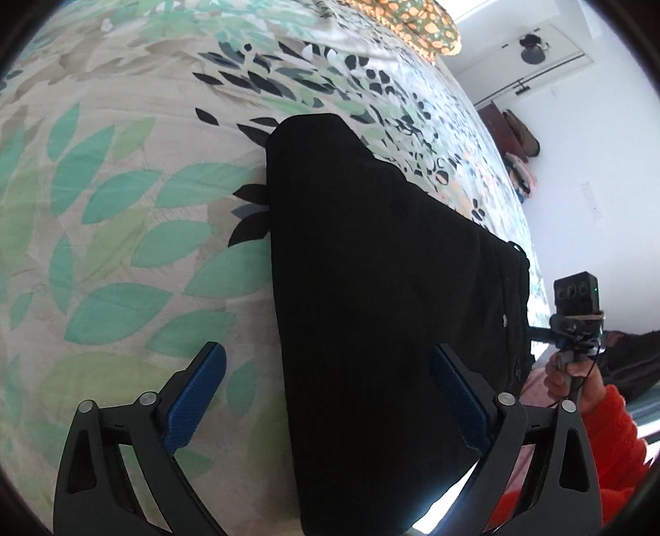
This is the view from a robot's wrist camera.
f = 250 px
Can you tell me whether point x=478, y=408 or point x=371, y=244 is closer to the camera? point x=478, y=408
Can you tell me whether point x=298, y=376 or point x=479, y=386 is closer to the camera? point x=479, y=386
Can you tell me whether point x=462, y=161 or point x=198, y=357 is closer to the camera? point x=198, y=357
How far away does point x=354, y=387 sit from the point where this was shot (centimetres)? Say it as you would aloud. ten centimetres
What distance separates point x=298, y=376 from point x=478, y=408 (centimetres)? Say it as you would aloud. eight centimetres
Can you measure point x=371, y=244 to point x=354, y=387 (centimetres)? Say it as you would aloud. seven centimetres
